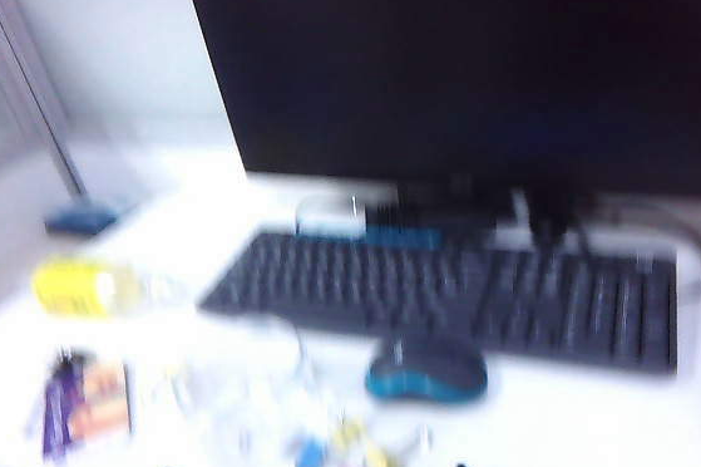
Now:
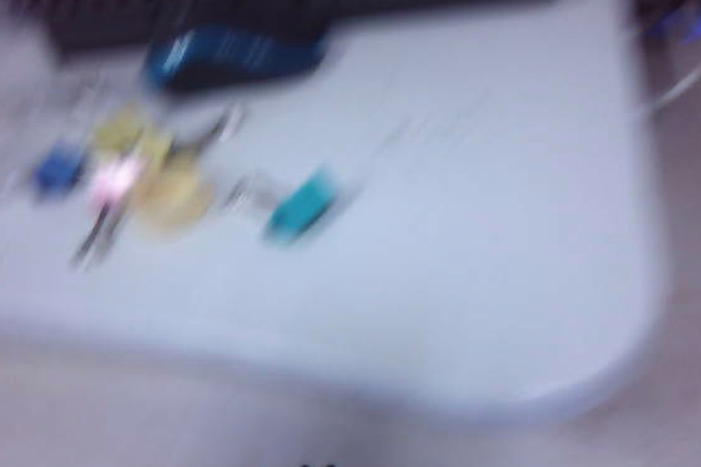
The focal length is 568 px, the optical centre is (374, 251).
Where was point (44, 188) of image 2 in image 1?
[300, 466]
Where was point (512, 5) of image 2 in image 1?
[626, 372]
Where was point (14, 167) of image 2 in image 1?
[276, 439]
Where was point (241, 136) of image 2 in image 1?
[431, 453]
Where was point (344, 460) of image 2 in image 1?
out of view
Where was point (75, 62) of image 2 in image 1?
[305, 336]
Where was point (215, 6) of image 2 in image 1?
[420, 350]
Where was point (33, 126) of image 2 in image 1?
[283, 399]
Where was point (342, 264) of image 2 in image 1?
out of view
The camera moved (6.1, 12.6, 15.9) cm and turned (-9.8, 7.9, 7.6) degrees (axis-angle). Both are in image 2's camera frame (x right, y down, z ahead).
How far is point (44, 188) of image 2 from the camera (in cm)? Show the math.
Same point in image 1: (300, 466)
Lens distortion: small
With the camera's turn undone = (300, 466) rotated by (9.8, -7.9, -7.6) degrees = (247, 377)
Disparity in x = 247 - 44 = 203 px
Pixels from centre = 247 - 374 = -127 px
Depth = (focal length * move right - pixels from centre * move ahead) / disparity = (568 * 6.1 - (-127) * 15.9) / 203 = (3464.8 - (-2019.3)) / 203 = 5484.1 / 203 = 27.0 cm
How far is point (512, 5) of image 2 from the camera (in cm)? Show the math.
Same point in image 1: (626, 372)
Lens distortion: small
With the camera's turn undone = (626, 372) rotated by (9.8, -7.9, -7.6) degrees = (540, 243)
Disparity in y = 243 - 5 = 238 px
Pixels from centre = 243 - 251 = -8 px
Depth = (focal length * move down - pixels from centre * move ahead) / disparity = (568 * 12.6 - (-8) * 15.9) / 238 = (7156.8 - (-127.2)) / 238 = 7284 / 238 = 30.6 cm
